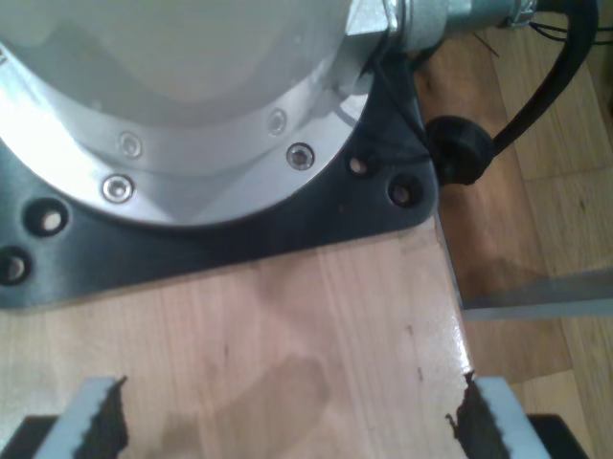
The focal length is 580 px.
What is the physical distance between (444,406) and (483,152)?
84 millimetres

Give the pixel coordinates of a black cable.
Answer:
(535, 96)

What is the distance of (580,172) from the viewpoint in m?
1.024

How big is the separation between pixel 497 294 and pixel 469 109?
335mm

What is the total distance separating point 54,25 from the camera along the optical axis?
0.070m

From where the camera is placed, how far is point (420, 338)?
192 millimetres

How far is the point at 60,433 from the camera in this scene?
0.105 metres

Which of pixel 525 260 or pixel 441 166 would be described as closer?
pixel 441 166

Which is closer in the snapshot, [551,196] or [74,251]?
[74,251]

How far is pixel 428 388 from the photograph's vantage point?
0.625ft

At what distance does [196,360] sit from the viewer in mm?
181

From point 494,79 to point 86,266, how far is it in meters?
1.012

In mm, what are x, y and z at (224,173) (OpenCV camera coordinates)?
(-19, -14, 134)

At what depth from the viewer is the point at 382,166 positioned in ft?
0.640

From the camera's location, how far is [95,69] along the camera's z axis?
0.081 meters

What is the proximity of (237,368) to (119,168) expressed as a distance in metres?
0.077

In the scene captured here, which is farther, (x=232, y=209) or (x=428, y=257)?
(x=428, y=257)

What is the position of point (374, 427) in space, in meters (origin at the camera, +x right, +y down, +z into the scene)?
(0.021, 0.062, 0.186)
